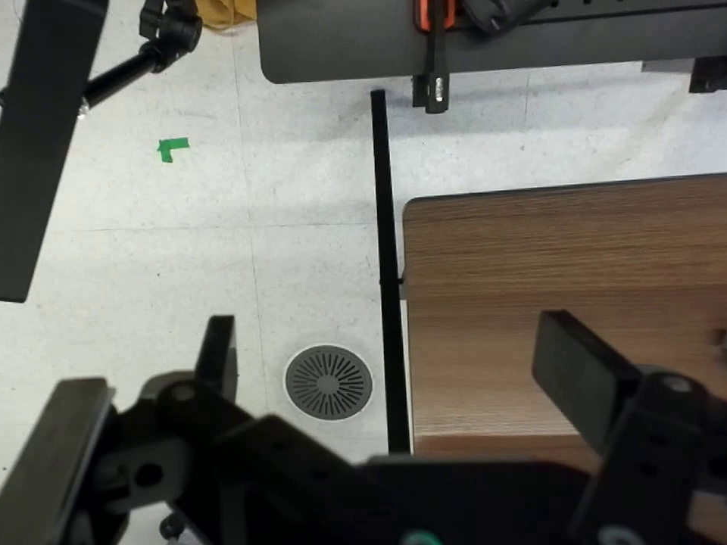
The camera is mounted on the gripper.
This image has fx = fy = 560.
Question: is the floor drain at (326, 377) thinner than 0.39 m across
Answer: Yes.

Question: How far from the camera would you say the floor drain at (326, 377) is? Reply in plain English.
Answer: Relative to the camera, the floor drain at (326, 377) sits at a depth of 1.59 m.

